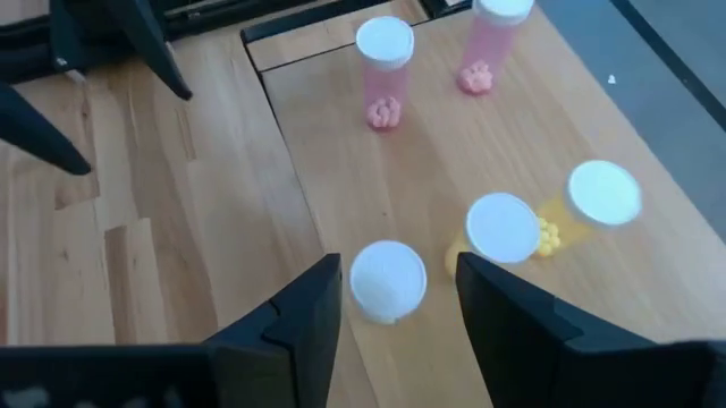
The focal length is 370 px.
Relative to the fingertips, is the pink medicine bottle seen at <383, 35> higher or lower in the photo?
higher
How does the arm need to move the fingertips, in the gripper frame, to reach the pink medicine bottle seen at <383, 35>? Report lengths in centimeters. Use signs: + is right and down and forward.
[-0.5, -6.9, 8.6]
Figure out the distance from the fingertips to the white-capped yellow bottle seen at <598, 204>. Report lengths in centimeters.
7.5
